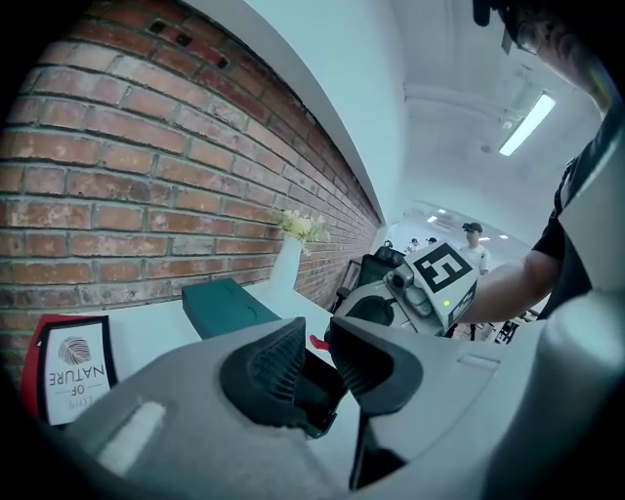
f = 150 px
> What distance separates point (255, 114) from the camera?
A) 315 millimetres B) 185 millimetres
A
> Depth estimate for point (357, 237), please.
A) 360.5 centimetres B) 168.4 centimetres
B
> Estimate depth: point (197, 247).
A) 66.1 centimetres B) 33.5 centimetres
B
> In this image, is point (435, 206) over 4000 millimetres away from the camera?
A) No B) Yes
A
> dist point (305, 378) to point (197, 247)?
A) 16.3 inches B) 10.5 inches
A
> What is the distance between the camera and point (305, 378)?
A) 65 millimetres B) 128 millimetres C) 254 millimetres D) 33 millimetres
C
